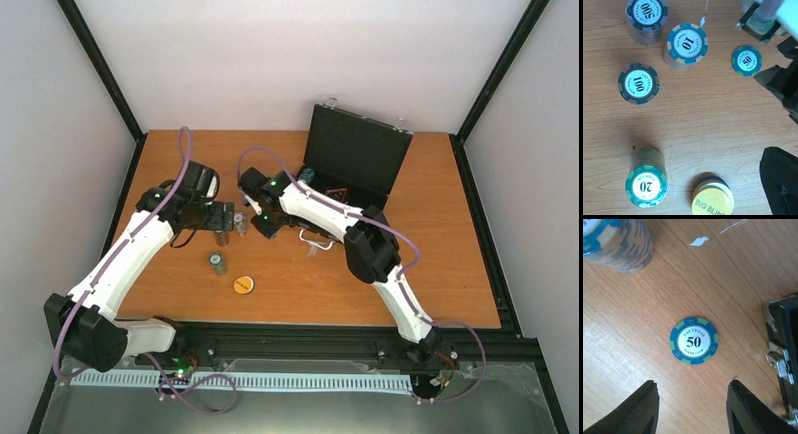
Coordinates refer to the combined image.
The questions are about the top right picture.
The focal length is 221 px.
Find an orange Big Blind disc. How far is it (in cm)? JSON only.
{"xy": [711, 204], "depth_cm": 25.5}
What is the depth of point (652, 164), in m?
0.21
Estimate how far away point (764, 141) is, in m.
0.28
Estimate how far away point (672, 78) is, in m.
0.28
